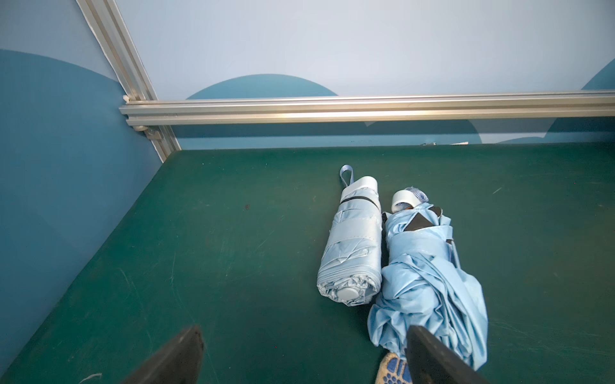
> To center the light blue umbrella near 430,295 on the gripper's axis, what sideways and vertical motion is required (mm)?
96 mm to the right / 40 mm down
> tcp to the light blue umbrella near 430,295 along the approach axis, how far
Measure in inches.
about 2.2 in
